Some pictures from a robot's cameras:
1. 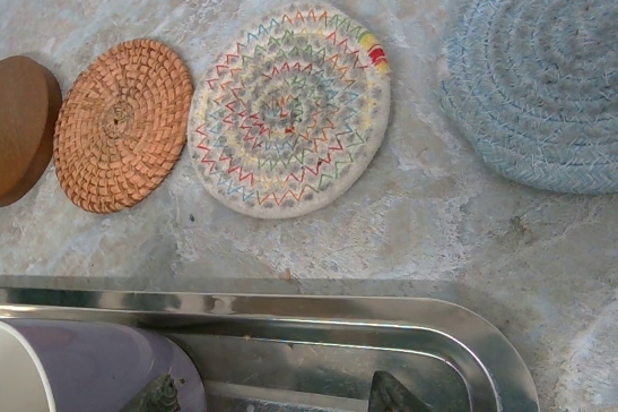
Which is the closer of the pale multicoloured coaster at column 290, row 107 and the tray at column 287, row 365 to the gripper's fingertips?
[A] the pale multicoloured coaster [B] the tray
B

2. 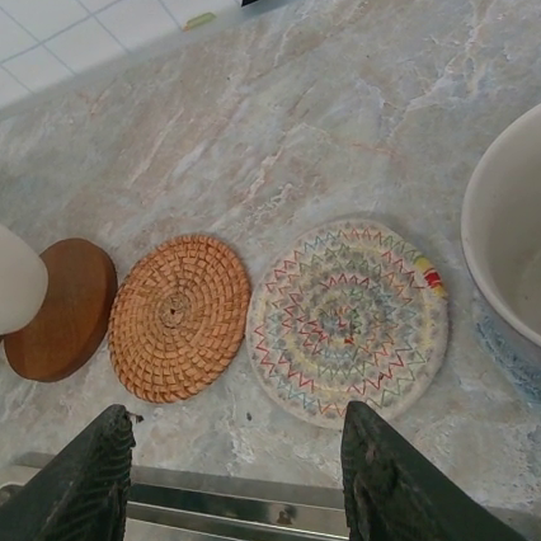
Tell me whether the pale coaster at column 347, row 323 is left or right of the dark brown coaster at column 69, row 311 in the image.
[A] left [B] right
B

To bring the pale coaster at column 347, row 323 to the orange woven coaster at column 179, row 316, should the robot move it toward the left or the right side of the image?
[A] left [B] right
A

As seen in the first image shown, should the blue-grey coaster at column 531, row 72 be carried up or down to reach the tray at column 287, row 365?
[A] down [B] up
A

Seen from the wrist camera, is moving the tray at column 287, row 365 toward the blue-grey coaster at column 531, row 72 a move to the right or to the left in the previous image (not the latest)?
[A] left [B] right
B

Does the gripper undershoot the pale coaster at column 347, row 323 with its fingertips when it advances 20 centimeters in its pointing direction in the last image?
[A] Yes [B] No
B

